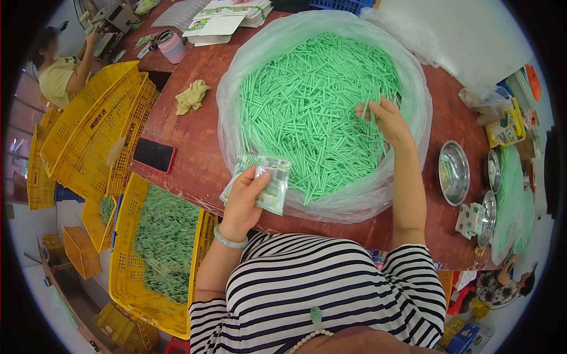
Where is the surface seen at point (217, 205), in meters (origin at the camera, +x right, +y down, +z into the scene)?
(-0.161, 0.080, 0.420)

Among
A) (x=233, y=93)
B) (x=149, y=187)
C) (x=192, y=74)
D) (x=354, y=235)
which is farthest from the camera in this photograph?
(x=149, y=187)

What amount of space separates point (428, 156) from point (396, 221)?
0.889ft

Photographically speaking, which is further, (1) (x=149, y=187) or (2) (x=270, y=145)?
(1) (x=149, y=187)

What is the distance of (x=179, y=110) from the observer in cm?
43.0

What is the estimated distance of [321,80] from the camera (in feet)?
1.317

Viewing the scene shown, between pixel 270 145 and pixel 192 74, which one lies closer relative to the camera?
pixel 270 145

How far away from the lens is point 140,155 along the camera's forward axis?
424 millimetres

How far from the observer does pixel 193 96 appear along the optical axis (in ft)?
1.365

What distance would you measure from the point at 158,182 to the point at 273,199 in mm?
348

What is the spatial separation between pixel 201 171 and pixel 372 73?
0.542 meters

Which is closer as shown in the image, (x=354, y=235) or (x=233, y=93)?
(x=233, y=93)

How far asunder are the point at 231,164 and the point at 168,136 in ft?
0.723

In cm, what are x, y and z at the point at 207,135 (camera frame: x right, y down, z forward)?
(-19.6, -9.9, 43.8)

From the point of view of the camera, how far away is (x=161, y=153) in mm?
415

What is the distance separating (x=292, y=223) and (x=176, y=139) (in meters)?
0.379

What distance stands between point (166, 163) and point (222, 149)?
6.87 inches

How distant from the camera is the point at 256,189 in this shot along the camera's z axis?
0.995 feet

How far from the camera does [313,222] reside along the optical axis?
417mm

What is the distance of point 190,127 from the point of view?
437mm

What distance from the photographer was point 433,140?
0.437 m

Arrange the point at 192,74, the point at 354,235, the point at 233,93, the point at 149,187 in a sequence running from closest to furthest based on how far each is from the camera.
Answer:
1. the point at 233,93
2. the point at 354,235
3. the point at 192,74
4. the point at 149,187

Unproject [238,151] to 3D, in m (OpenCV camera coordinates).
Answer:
(-0.104, -0.051, 0.414)
